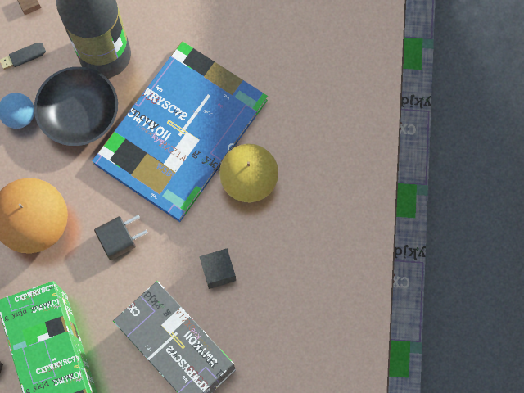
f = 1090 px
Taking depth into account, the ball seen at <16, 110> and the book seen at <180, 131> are 0.2 meters apart.
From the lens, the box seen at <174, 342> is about 1.1 meters away.
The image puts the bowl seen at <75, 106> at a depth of 1.2 meters.
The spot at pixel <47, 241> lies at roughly 1.1 meters from the camera.
